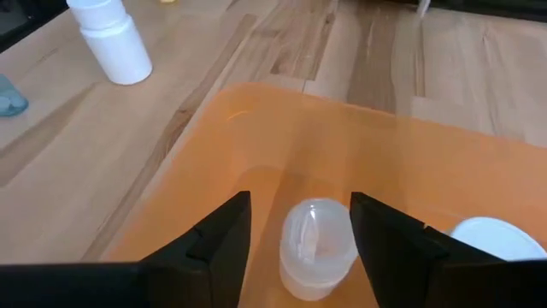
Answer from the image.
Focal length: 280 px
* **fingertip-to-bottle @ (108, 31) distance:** 21.2 cm.
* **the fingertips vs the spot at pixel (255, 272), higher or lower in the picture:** Higher.
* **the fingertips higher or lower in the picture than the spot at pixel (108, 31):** Lower.
